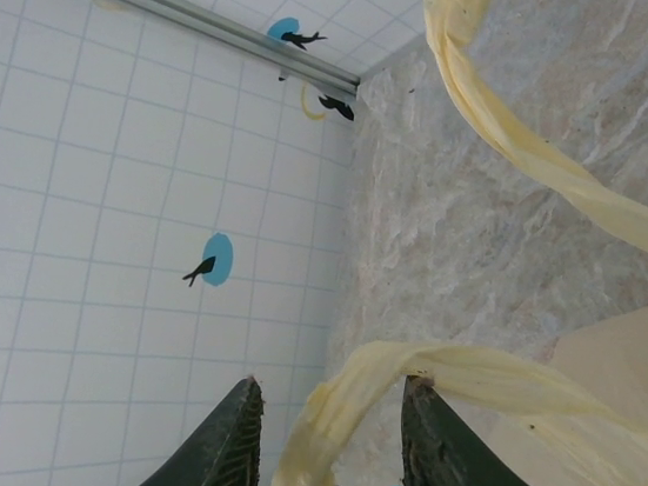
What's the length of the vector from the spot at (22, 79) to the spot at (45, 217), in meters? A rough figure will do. The distance is about 0.19 meters.
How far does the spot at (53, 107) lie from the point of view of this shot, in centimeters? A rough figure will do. About 63 centimeters.
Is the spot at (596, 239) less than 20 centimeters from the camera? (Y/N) N.
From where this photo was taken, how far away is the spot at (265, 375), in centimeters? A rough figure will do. 76 centimeters from the camera.
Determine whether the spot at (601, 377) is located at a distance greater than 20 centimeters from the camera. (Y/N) Y.
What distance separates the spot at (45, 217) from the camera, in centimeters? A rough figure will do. The depth is 62 centimeters.
